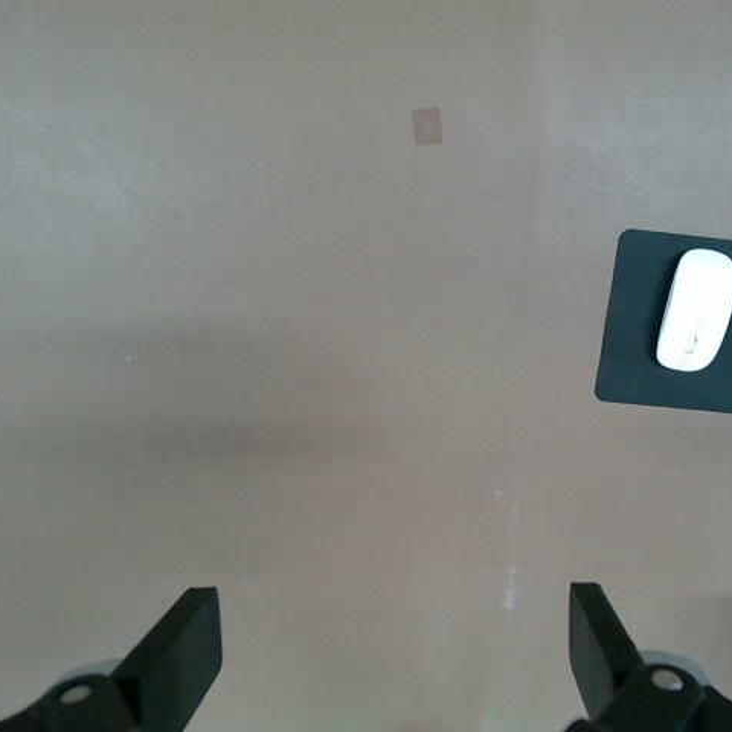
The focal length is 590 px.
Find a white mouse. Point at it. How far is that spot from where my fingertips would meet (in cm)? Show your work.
Where the fingertips would meet: pixel (397, 596), depth ~ 16.4 cm
White mouse: pixel (706, 278), depth ~ 52.3 cm
Forward = object depth - fingertip depth = 52.3 - 16.4 = 35.9 cm
Right of the fingertips ~ 25.2 cm
Down from the fingertips ~ -14.6 cm
Total distance = sqrt(forward**2 + right**2 + down**2) = sqrt(35.9**2 + 25.2**2 + (-14.6)**2) = 46.2 cm
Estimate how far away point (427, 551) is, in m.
0.602
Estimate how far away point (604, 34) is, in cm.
49.6
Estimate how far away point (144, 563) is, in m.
0.598
